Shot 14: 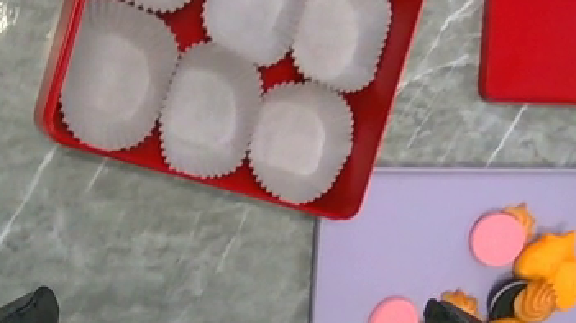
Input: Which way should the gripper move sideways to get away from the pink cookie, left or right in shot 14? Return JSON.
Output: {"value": "left"}
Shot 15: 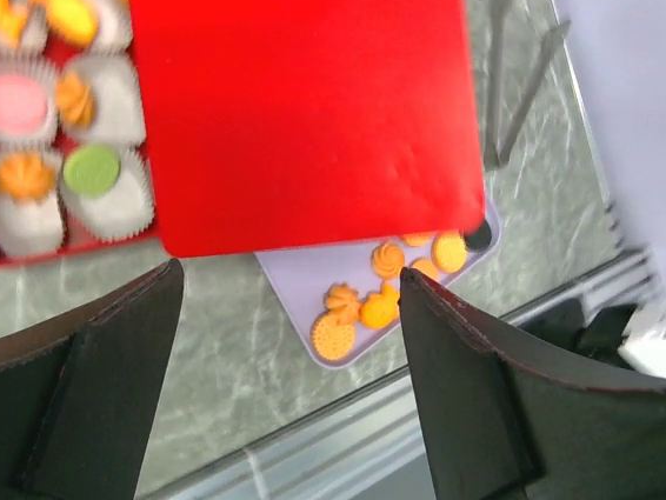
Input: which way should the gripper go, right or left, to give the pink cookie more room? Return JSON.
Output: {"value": "right"}
